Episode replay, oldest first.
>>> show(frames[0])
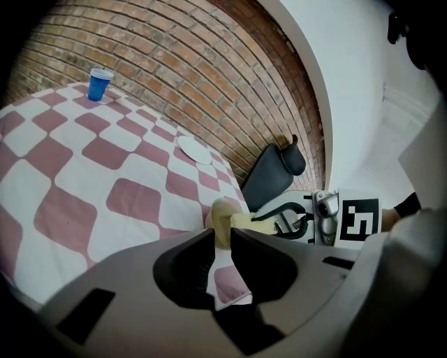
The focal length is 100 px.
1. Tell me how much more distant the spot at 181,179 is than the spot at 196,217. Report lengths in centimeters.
From the camera, the spot at 181,179 is more distant than the spot at 196,217 by 4.2 centimeters.
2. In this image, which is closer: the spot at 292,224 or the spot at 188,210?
Between the spot at 292,224 and the spot at 188,210, the lens is nearest to the spot at 188,210.
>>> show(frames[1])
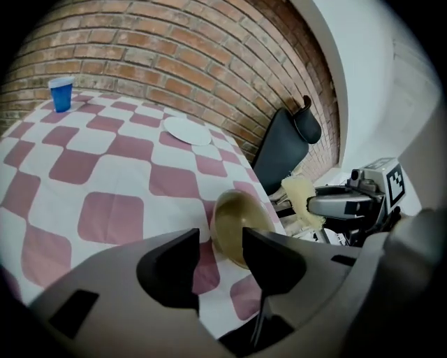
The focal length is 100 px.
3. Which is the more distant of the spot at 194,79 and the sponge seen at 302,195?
Measured from the camera, the farther of the spot at 194,79 and the sponge seen at 302,195 is the spot at 194,79.
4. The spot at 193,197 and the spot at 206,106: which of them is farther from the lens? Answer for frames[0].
Checking the spot at 193,197 against the spot at 206,106, the farther from the camera turns out to be the spot at 206,106.
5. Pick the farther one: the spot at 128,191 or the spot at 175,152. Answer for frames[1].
Of the spot at 128,191 and the spot at 175,152, the more remote from the camera is the spot at 175,152.
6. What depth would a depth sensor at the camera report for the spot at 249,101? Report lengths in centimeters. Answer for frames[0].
The picture puts the spot at 249,101 at a depth of 45.1 centimeters.
